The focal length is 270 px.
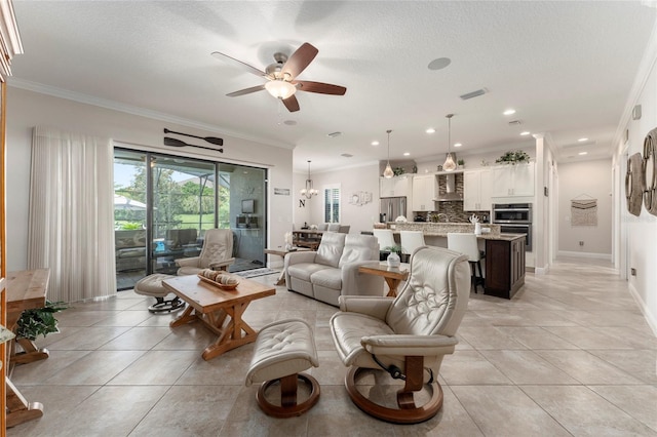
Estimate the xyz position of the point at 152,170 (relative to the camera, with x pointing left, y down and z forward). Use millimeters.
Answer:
(3100, -840, 4742)

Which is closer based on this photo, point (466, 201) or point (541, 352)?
point (541, 352)

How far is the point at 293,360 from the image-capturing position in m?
1.61

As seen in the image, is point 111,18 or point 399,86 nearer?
point 111,18

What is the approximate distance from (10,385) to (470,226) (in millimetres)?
5949

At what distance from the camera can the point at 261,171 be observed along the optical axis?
6.35 metres

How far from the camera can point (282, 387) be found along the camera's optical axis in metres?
1.74

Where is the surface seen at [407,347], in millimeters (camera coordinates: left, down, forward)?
(-446, 732, 1531)

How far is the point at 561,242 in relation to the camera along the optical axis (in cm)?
826

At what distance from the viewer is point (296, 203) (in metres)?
10.4

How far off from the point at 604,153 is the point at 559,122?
12.7 feet

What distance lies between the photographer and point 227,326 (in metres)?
2.55

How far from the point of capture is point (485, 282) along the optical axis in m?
4.34

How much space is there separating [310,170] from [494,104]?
7.19m

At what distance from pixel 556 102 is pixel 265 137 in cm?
524

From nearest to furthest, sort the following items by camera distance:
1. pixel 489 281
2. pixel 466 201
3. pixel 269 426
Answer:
pixel 269 426
pixel 489 281
pixel 466 201

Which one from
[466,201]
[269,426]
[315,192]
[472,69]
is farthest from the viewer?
[315,192]

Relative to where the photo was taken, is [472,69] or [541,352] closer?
[541,352]

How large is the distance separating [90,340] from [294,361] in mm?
2421

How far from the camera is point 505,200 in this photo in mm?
6340

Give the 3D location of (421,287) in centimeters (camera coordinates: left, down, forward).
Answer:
(-71, 53, 207)

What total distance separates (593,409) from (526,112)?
4.35 metres

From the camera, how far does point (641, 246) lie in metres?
3.53
